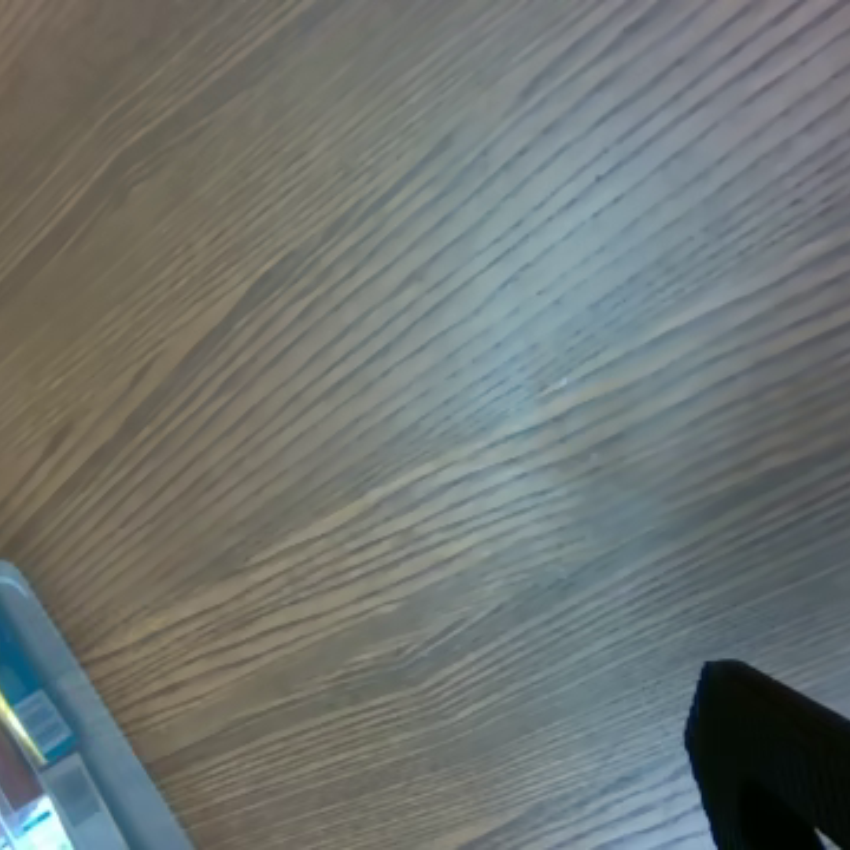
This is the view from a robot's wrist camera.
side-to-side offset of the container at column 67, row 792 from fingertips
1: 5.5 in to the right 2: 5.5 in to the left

2: 5.5 in to the left

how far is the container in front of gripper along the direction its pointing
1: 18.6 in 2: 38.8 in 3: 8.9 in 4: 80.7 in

3: 8.9 in

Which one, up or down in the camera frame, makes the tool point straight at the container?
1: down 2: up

1: down

